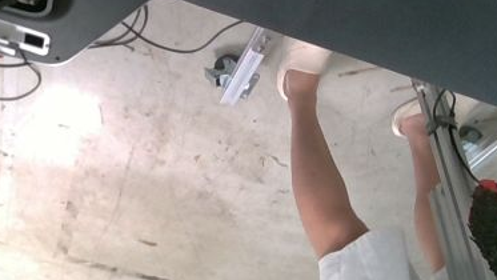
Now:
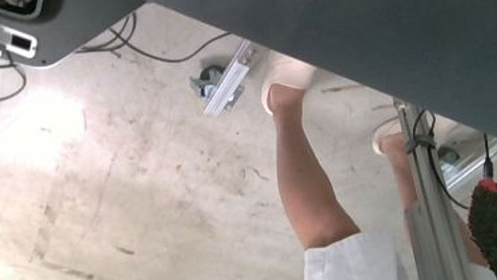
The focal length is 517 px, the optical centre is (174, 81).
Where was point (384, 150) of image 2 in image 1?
[404, 131]
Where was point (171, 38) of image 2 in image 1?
[184, 28]
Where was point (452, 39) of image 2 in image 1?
[475, 16]
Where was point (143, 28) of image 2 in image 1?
[155, 20]
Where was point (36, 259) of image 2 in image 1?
[60, 254]
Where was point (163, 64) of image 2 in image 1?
[177, 55]
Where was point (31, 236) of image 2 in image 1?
[54, 232]
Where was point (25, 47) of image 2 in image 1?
[39, 45]
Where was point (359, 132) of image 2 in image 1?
[377, 115]
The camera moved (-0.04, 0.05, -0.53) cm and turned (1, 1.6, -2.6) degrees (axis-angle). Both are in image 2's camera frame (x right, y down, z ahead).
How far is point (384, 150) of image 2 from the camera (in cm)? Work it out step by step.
In image 1: (404, 131)
Lens distortion: small
With the camera's turn undone = (404, 131) rotated by (-1, -1.6, 2.6) degrees = (385, 149)
Parallax in x = 385 - 384 = 1 px, too small to triangulate
Depth by eye ≈ 144.4 cm
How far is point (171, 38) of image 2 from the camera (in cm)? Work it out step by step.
In image 1: (184, 28)
Lens distortion: small
With the camera's turn undone = (184, 28) rotated by (-1, -1.6, 2.6) degrees = (172, 37)
Parallax in x = 172 - 171 = 1 px, too small to triangulate
Depth by eye ≈ 139.4 cm
